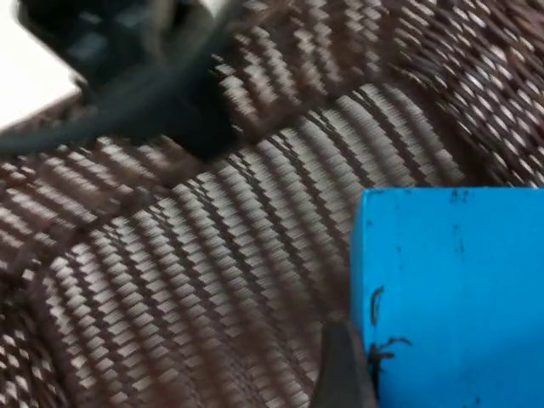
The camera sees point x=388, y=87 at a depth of 347 mm.
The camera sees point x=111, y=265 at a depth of 334 mm.
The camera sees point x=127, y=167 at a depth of 324 mm.
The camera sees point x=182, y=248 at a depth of 333 mm.
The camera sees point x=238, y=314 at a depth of 320 mm.
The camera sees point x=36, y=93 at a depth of 432 mm.
